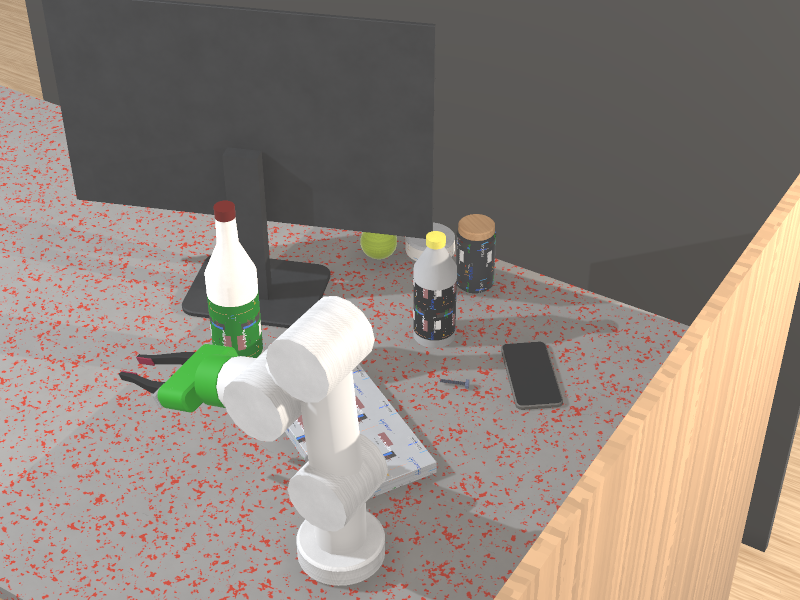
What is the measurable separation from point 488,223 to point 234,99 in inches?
18.14

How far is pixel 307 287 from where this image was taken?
2235 mm

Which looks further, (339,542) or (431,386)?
(431,386)

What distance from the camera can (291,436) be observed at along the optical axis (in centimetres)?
194.9

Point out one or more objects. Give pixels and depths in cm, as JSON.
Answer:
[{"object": "bottle", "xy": [232, 289], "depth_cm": 194.7}, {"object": "jar", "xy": [475, 253], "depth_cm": 218.1}]

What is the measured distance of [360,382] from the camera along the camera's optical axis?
202.6 cm

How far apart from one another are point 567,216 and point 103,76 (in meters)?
0.912

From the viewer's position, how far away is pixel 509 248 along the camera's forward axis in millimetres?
2627

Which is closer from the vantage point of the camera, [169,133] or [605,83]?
[169,133]

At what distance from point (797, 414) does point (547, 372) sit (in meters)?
0.647

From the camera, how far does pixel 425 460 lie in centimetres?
189.4

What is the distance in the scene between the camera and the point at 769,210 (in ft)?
7.439

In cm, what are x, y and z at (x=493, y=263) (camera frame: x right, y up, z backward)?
(15.4, 6.0, -221.5)

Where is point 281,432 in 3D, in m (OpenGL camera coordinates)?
(-0.141, -0.158, -1.602)

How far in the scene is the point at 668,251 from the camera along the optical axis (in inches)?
95.48

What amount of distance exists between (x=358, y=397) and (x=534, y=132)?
703mm

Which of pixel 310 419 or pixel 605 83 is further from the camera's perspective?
pixel 605 83

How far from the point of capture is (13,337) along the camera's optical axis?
2.149 meters
